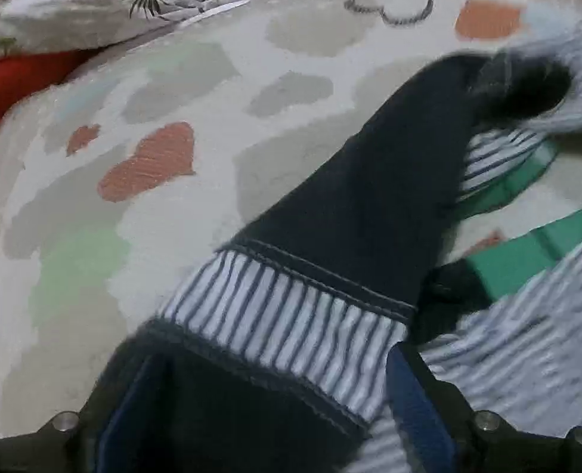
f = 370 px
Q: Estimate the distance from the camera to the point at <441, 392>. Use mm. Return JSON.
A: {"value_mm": 84}
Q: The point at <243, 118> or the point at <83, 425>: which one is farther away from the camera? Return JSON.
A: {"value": "point at <243, 118>"}
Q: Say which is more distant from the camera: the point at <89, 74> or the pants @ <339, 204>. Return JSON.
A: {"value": "point at <89, 74>"}
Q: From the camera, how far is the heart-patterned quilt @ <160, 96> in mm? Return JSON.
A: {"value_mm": 330}
